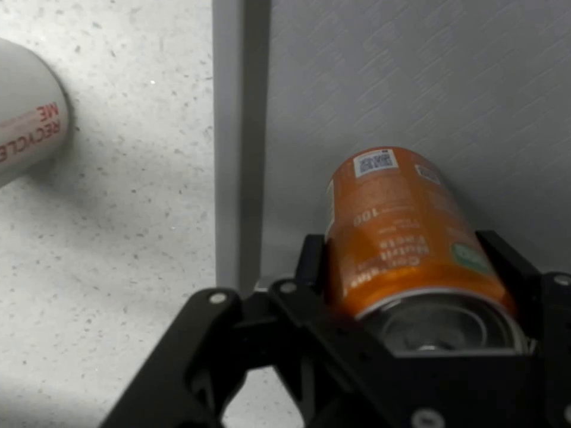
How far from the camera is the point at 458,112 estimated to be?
18.6cm

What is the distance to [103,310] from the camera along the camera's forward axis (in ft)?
0.839

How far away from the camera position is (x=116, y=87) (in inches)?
7.74

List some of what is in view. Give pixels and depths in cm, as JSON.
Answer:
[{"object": "can", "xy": [405, 220], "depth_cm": 13.8}]

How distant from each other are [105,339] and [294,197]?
148mm

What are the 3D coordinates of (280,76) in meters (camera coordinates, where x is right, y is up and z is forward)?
(-0.002, 0.058, 0.185)

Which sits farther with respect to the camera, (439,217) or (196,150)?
(196,150)

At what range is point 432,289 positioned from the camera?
0.383 feet

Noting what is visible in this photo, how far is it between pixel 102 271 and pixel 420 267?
0.185 m

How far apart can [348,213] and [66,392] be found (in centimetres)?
23.7

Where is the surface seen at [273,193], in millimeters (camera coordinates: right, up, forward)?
(-5, 10, 210)

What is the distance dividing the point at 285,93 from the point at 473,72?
3.17 inches

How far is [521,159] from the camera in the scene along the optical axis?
193 millimetres

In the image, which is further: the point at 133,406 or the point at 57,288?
the point at 57,288

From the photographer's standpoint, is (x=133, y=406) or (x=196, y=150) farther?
(x=196, y=150)

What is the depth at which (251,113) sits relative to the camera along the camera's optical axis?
0.618ft

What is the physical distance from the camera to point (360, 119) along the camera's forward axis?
0.191m

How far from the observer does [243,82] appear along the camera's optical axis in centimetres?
17.9
